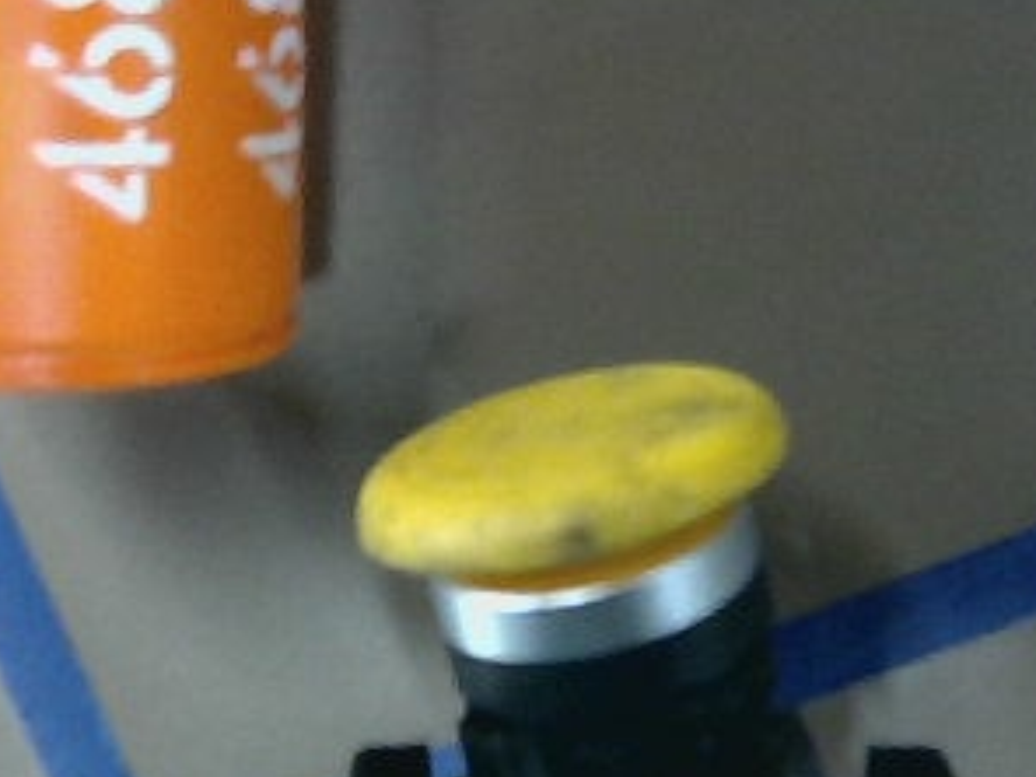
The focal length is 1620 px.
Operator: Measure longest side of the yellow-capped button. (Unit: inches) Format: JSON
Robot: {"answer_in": 1.6}
